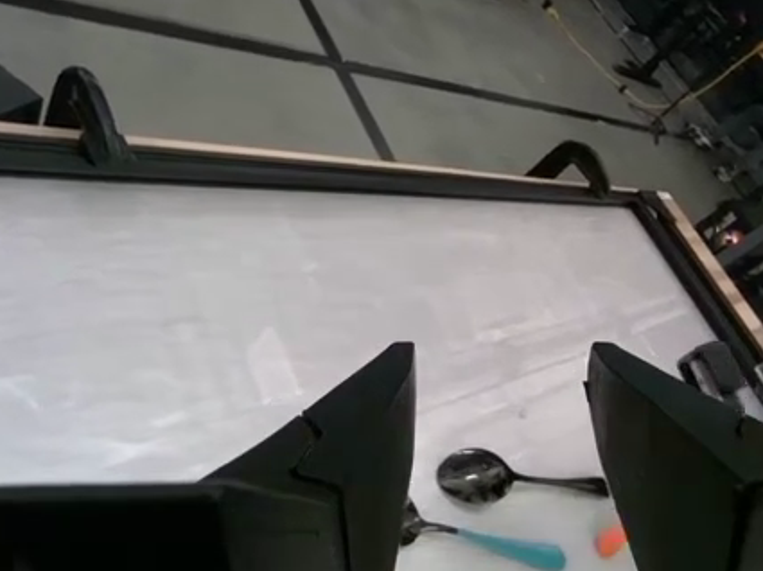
Is the teal-handled spoon @ 541,555 located at the right of the gripper, in this picture? Answer: Yes.
How far is the teal-handled spoon @ 541,555 beyond where the jaws currently end, along the gripper axis? Reply in plain English. Answer: For the fingertips to be even with the teal-handled spoon @ 541,555, the arm must advance 21.0 cm.
How far forward until the jaws are level with the black spoon @ 476,478? Reply in plain English. Answer: Ignoring sideways offset, the black spoon @ 476,478 is ahead of the fingertips along the gripper's axis by 23.1 cm.
Vertical offset of the teal-handled spoon @ 541,555 w.r.t. gripper axis, end-effector frame. Reply in plain English. Answer: In the eye-in-hand camera, the up/down gap between the gripper's aim and the teal-handled spoon @ 541,555 is 26.6 cm down.
Teleop question: on the wrist feed, do I drive up or down to aim at the black spoon @ 476,478? Reply in plain English. Answer: In my own camera frame, to point at the black spoon @ 476,478 I have to go down.
